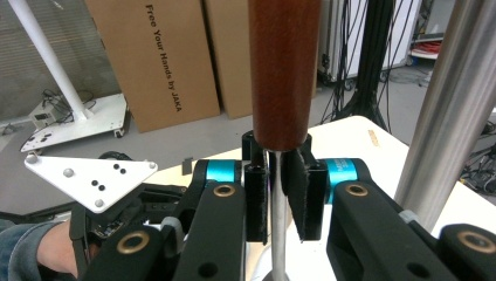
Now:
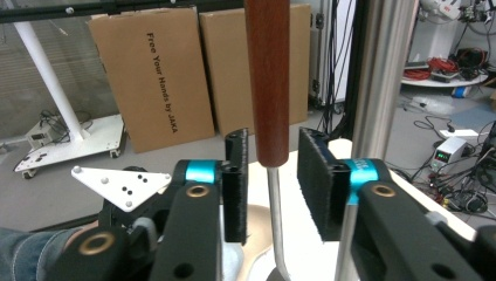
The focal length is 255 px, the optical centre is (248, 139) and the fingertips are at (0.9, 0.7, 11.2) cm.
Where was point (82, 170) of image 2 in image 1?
[40, 159]
